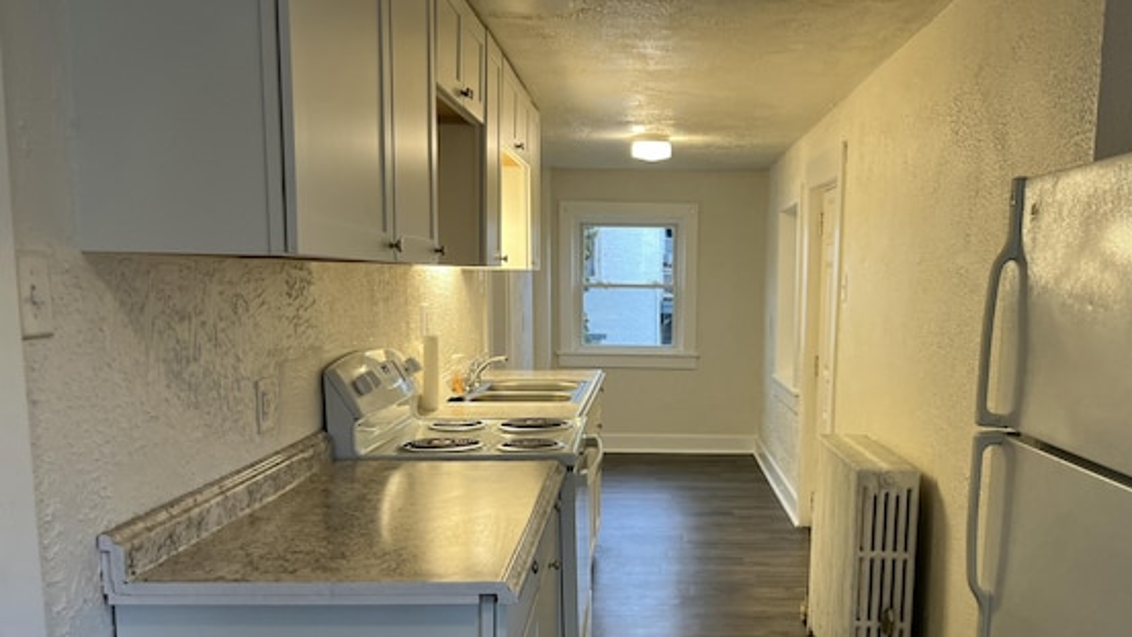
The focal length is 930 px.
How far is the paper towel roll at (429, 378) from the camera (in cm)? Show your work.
Edges: (432, 334), (428, 413)
Actual size ≈ 29.0 cm
Size in the image = √((432 − 428)² + (413 − 334)²) = 79 px
Distance from the camera = focal length × actual size / size in the image = 930 × 29.0 / 79 = 341.4 cm
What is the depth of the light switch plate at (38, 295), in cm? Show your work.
Edges: (31, 251), (38, 338)
Actual size ≈ 12.1 cm
Size in the image = √((38 − 31)² + (338 − 251)²) = 87 px
Distance from the camera = focal length × actual size / size in the image = 930 × 12.1 / 87 = 129.3 cm
